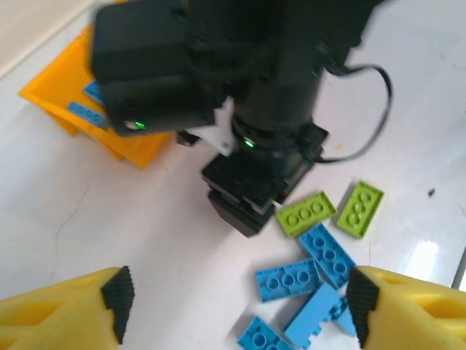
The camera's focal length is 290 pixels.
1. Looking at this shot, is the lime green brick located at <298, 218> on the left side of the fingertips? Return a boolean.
false
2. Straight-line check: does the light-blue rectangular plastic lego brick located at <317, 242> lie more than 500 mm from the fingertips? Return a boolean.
false
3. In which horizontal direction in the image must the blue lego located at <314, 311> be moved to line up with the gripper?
left
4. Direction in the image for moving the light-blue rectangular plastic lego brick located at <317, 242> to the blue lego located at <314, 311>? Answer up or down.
down
